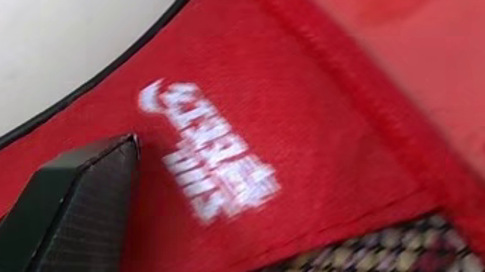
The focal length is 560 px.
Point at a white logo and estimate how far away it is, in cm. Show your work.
Position in the image: (224, 180)
Opposite edges: (169, 168), (231, 128)
Size in the image = sqrt((231 - 169)^2 + (168 - 128)^2) = 74 px
Physical size: about 1.4 cm
Depth = focal length * physical size / size in the image = 560 * 1.4 / 74 = 10.6 cm
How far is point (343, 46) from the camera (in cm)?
10.7
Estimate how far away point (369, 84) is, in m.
0.103
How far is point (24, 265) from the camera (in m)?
0.063
